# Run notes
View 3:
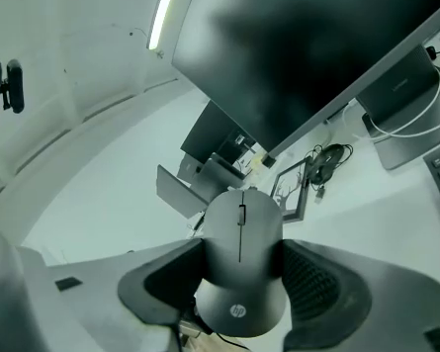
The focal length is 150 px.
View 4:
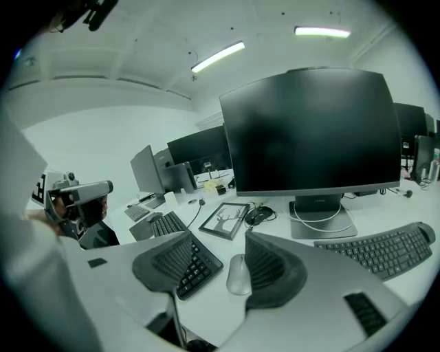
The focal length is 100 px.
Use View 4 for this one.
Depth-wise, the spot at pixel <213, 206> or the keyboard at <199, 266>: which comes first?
keyboard at <199, 266>
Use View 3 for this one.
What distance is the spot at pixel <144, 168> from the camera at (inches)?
88.0
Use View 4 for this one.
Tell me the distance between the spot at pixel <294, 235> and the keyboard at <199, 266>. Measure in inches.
10.9
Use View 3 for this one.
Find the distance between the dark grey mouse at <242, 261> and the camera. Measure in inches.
3.3
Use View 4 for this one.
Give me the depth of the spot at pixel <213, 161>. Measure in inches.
36.1
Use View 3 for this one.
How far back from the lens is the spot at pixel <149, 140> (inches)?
97.4
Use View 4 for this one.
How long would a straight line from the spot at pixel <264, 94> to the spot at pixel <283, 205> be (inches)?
15.9
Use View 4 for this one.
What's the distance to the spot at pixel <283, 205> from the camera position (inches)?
15.3
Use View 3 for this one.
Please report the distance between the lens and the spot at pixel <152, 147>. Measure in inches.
96.2
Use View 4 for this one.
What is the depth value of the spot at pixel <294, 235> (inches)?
9.4
